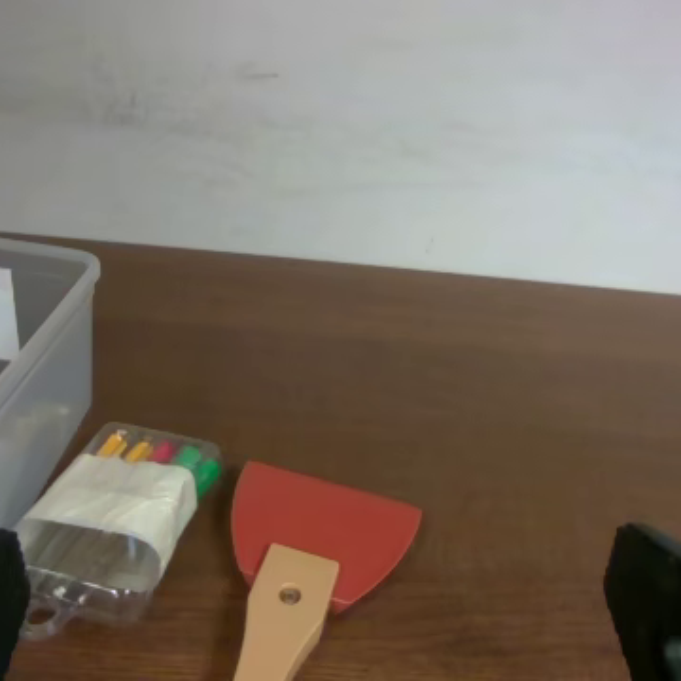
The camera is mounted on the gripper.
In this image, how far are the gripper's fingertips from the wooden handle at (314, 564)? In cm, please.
Distance is 20 cm.

